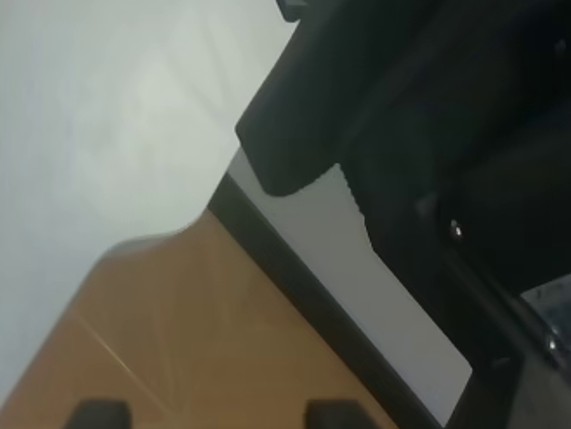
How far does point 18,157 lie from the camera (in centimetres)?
31.8

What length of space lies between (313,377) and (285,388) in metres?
0.075

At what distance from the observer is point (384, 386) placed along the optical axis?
5.843 feet

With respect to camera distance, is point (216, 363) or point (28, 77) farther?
point (216, 363)

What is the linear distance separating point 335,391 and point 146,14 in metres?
1.394

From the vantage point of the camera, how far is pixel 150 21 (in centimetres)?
40.1

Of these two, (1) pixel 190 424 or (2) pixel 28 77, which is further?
(1) pixel 190 424

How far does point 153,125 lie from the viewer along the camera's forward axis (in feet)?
1.237

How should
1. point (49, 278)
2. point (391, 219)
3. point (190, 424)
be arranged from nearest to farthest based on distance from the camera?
point (49, 278), point (391, 219), point (190, 424)

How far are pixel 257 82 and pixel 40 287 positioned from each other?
0.556 ft

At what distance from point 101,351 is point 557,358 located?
1000mm

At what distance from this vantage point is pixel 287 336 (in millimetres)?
1698

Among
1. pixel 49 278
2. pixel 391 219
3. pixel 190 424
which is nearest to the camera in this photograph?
pixel 49 278

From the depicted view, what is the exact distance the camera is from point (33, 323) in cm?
29.7

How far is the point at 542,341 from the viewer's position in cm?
46.6

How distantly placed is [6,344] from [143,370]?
3.852 ft

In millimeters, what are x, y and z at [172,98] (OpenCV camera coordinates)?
(-42, -44, 393)

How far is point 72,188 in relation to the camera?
1.086ft

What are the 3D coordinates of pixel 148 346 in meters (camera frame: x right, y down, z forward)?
(-0.191, 0.184, 1.463)

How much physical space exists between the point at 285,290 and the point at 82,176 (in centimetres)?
138.8

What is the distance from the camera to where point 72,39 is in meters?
0.361

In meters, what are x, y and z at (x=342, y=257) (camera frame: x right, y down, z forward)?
(0.089, 0.067, 1.654)
